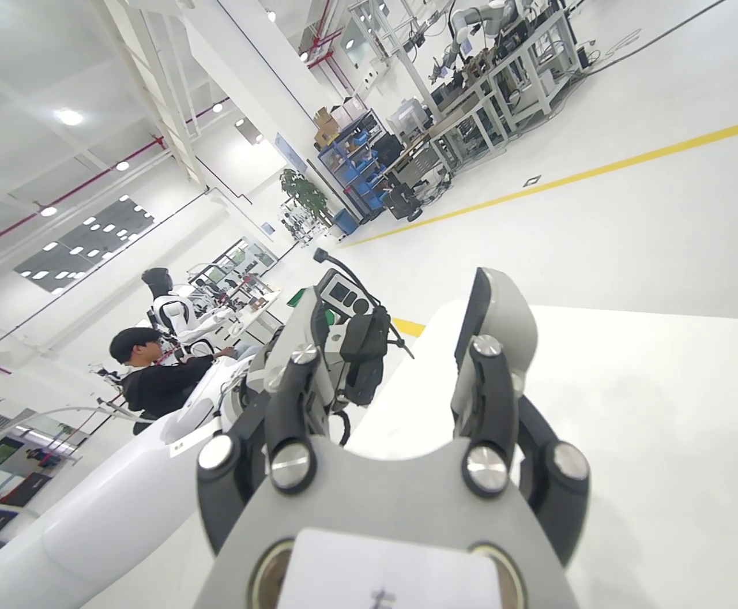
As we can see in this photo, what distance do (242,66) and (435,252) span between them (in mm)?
4155

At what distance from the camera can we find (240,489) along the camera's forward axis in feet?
0.200

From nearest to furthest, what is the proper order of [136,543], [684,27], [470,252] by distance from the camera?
[136,543] → [470,252] → [684,27]

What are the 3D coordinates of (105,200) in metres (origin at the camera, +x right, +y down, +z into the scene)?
(-5.515, -1.616, 4.967)

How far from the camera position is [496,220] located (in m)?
2.198

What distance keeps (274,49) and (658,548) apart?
18.850 feet

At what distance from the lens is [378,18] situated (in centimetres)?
334.7

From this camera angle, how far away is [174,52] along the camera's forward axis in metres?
3.904

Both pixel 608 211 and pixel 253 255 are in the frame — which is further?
pixel 253 255

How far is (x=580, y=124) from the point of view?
242.6cm

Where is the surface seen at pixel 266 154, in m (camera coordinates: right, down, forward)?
(-2.967, -3.078, 6.077)

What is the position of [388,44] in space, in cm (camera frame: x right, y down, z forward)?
(-3.3, -339.6, 364.0)

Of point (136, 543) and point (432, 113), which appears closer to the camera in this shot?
point (136, 543)

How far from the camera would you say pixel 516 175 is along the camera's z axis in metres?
2.553

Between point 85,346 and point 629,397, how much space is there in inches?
288.01

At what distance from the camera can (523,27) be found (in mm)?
2957

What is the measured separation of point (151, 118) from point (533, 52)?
660.9cm

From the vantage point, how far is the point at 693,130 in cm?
147.5

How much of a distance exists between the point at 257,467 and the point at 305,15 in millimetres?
7413

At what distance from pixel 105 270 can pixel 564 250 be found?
7176mm

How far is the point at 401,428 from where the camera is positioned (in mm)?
413

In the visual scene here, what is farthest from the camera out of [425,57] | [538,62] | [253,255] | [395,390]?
[253,255]

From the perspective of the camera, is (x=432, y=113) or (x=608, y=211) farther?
(x=432, y=113)
